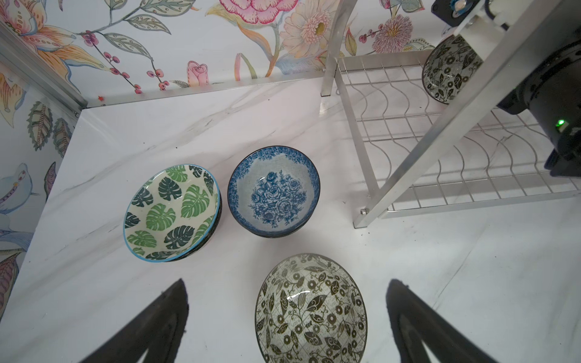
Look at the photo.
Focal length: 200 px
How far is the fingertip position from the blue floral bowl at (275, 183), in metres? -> 0.215 metres
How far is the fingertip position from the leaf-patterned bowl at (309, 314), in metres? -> 0.178 metres
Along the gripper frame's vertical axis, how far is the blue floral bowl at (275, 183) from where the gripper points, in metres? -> down by 0.058 metres
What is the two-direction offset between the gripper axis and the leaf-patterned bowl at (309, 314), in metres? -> right by 0.026 metres and down by 0.155 metres
